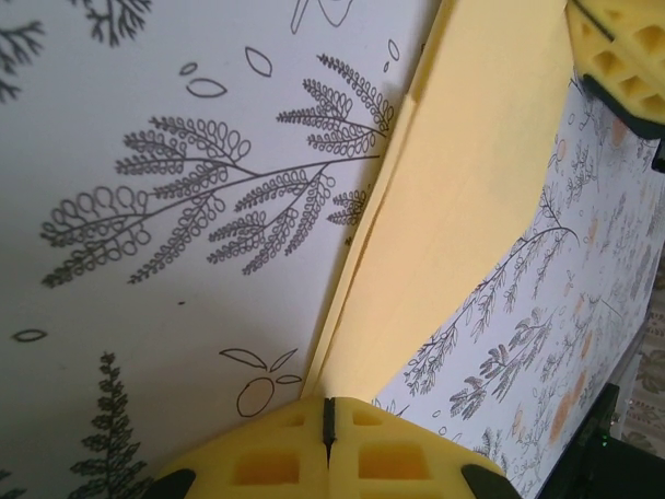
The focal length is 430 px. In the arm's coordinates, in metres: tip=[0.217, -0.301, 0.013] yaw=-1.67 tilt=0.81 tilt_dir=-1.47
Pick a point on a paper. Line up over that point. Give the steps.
Paper: at (458, 186)
Spot straight below the gripper: (317, 413)
Error right in the image: about 0.054 m
Error up in the image: about 0.045 m
Image right, in the arm's axes = (cos(yaw), sin(yaw)) = (cos(-1.67), sin(-1.67)) = (-0.099, -0.995)
Image up, in the arm's axes = (-sin(yaw), cos(yaw)) = (0.995, -0.099)
Move = error right * image right + error up * image up = 0.054 * (-0.099, -0.995) + 0.045 * (0.995, -0.099) = (0.039, -0.058) m
New position = tip + move = (0.217, -0.301) + (0.039, -0.058) = (0.256, -0.359) m
Distance to move = sqrt(0.039^2 + (-0.058)^2) = 0.070 m
Lined up before the move (within 0.02 m)? 0.070 >= 0.02, so no
